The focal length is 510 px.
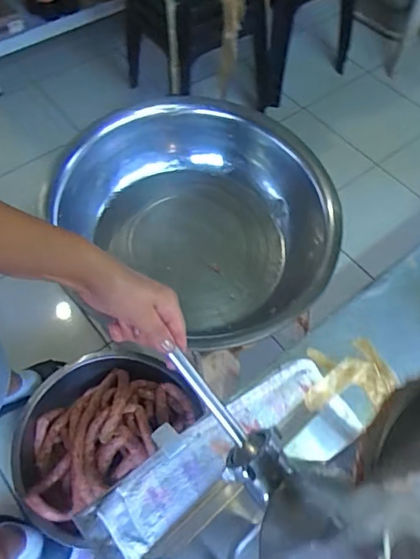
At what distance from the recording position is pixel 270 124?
1.166 metres

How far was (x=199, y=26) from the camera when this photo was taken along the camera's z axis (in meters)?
1.521

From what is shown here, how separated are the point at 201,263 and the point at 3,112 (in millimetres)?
1381

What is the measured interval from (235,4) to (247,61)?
540 mm

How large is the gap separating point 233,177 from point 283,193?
0.427ft

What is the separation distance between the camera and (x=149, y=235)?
47.79 inches

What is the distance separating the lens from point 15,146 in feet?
6.608

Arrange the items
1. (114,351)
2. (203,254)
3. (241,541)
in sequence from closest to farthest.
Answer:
(241,541) < (203,254) < (114,351)

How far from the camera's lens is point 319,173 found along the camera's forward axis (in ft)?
3.783

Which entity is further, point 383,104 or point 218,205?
point 383,104

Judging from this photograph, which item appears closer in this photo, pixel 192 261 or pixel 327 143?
pixel 192 261

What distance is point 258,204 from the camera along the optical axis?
119.8cm

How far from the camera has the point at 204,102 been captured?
3.817 feet

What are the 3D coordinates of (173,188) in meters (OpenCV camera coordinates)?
(-0.089, -0.221, 1.230)

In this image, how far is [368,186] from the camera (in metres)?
1.838

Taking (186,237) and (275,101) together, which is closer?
(186,237)

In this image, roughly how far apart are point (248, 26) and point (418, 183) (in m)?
0.887

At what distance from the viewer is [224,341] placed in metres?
0.907

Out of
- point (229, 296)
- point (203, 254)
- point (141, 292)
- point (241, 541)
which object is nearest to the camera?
point (141, 292)

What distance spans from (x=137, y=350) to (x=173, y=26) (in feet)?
3.222

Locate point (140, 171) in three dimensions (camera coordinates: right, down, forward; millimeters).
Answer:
(-162, -254, 1185)

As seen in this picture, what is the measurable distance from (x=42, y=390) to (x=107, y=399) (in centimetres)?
16.6

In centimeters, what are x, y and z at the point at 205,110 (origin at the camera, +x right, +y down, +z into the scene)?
(-1.0, -39.1, 116.3)
